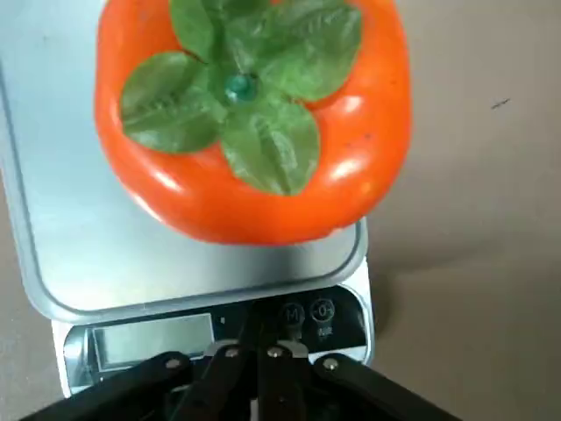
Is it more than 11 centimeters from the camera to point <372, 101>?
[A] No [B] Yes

A

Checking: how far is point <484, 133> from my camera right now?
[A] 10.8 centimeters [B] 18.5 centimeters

B

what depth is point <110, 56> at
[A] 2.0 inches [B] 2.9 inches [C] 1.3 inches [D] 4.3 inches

B

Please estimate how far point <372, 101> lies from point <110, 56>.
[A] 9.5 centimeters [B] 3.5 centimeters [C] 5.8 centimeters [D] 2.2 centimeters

C

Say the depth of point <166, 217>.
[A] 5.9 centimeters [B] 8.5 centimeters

B

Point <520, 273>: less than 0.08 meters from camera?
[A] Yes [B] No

B

